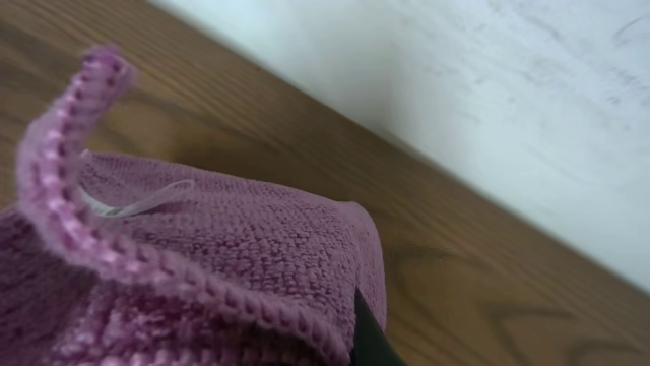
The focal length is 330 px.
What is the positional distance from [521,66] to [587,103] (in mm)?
55

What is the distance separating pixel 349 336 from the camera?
64 millimetres

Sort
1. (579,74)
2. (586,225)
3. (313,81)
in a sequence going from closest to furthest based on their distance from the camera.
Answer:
(579,74) < (313,81) < (586,225)

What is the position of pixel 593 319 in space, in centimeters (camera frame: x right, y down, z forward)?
(27.2, 13.9, 33.4)

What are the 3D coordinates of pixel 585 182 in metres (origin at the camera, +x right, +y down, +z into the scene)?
(0.231, -0.001, 0.292)

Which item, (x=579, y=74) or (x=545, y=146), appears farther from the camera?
(x=545, y=146)

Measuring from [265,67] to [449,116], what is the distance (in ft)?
0.566

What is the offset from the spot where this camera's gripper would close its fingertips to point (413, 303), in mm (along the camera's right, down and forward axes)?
(74, 68, 184)

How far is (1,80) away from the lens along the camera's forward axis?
230 mm

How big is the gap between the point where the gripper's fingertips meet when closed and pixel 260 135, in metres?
0.205

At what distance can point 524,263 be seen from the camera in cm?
32.7

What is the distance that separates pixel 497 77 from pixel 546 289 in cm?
22.2

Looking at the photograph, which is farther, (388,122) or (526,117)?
(388,122)

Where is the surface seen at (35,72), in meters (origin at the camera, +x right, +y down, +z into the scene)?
(-0.214, -0.081, 0.238)

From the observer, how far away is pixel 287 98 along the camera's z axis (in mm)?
296

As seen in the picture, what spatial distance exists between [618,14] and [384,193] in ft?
0.629

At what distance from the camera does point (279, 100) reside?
29.3 cm

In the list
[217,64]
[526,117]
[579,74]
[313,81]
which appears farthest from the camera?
[313,81]

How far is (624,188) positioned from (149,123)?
399 mm

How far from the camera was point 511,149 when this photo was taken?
0.963 ft

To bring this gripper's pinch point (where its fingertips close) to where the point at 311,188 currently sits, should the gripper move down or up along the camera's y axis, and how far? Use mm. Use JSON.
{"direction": "up", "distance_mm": 30}

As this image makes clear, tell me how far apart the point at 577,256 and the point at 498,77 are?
23.8 centimetres

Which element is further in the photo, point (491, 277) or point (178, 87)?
point (491, 277)

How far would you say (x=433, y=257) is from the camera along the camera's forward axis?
0.974 feet

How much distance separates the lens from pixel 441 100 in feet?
0.913

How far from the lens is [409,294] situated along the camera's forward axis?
0.280 meters

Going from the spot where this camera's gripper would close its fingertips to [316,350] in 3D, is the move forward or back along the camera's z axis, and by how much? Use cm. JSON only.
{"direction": "back", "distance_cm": 3.3}
